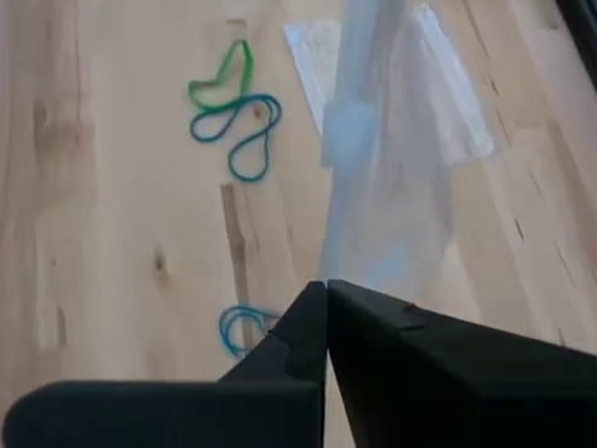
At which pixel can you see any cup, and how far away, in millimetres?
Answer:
not visible
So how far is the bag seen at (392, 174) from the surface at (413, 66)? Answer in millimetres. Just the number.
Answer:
112
